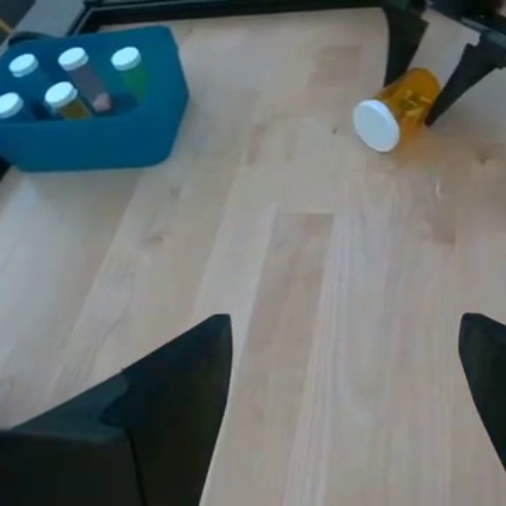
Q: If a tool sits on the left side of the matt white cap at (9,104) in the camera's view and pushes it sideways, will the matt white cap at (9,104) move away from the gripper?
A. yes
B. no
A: B
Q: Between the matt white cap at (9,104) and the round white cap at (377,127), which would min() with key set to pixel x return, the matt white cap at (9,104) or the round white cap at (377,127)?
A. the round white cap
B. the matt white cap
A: B
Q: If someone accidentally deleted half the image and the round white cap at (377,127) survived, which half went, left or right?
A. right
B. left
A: B
